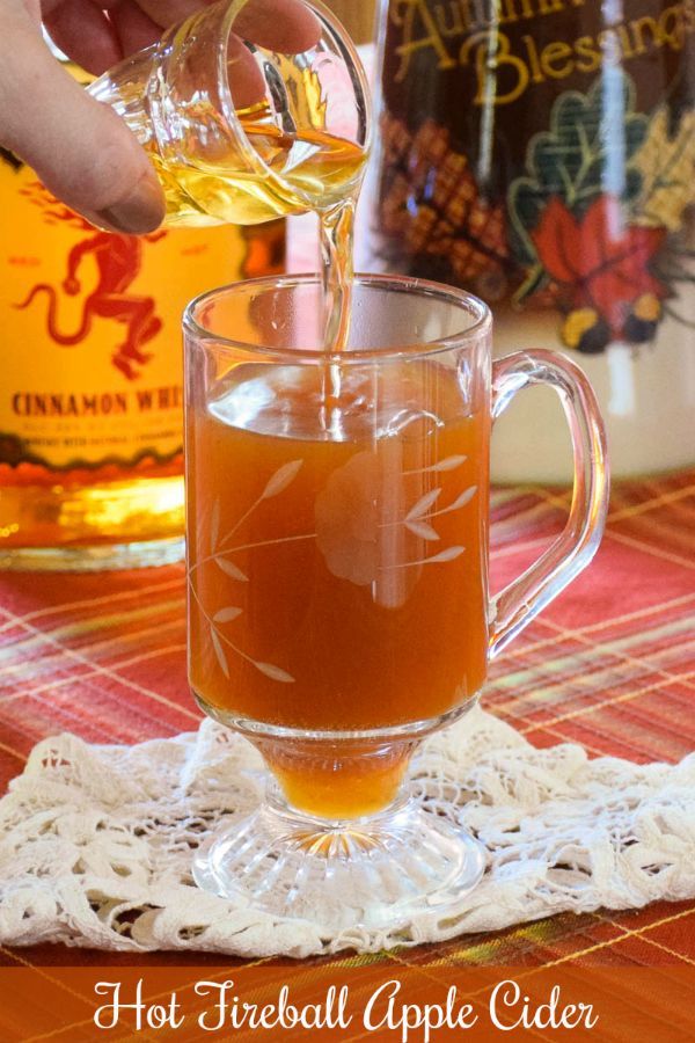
Operator: What's the range from the camera to the mug handle?
Options: 196.4 cm | 113.2 cm | 65.2 cm | 340.8 cm
Robot: 65.2 cm
Operator: Estimate the apple cider in mug's real width, not how big it looks in the image.
Options: 6.6 cm | 15.5 cm | 23.8 cm | 10.1 cm
Robot: 6.6 cm
Operator: need width of the mug handle
Options: 3.2 cm | 6.8 cm | 1.5 cm | 14.5 cm
Robot: 3.2 cm
Operator: The length of the apple cider in mug is what?
Options: 9.8 cm | 4.5 cm
Robot: 9.8 cm
Operator: What is the maximum extent of the mug handle?
Options: 7.3 cm | 25.5 cm | 16.8 cm | 11.1 cm
Robot: 7.3 cm
Operator: Give an estimate of the overall length of the mug pedestal base.
Options: 6.8 cm | 3.6 cm
Robot: 6.8 cm
